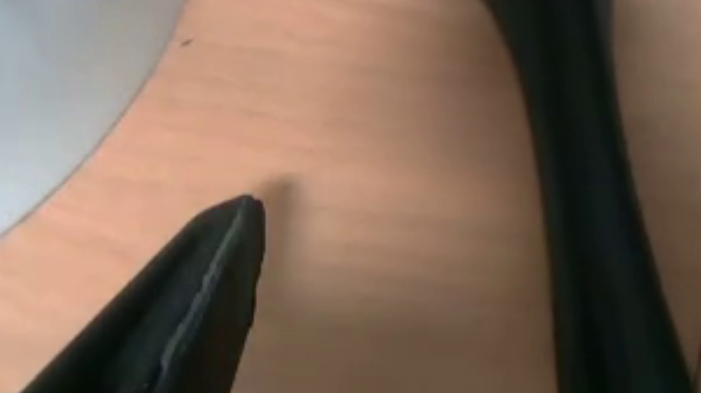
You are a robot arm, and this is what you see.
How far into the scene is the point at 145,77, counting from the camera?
Maybe 18 cm.
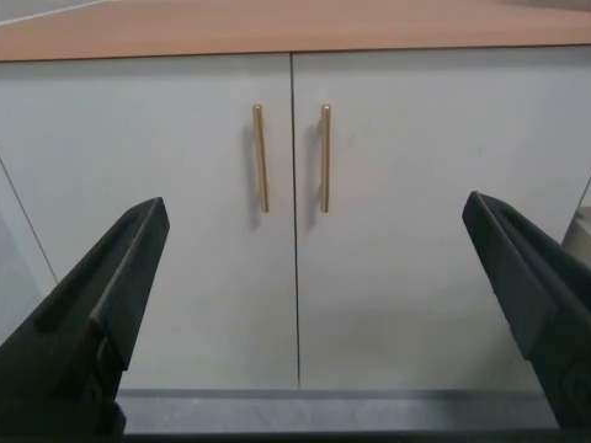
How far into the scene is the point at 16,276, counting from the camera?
Maybe 61 cm.
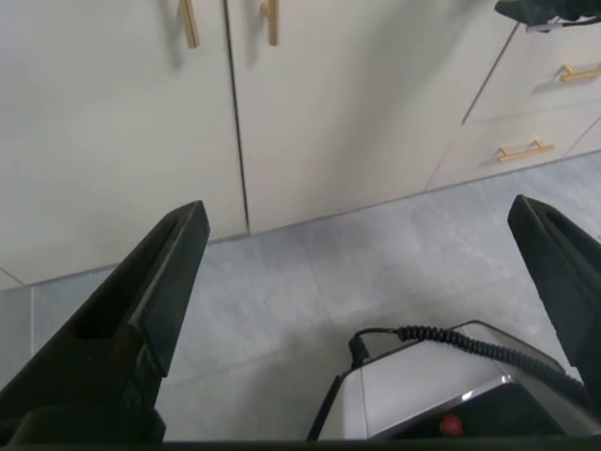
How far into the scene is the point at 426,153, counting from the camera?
Maybe 78 cm.
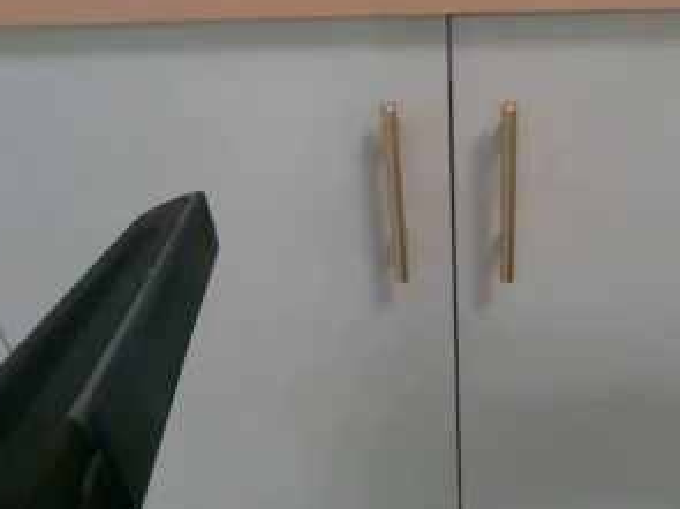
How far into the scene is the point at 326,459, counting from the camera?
Maybe 76 cm.
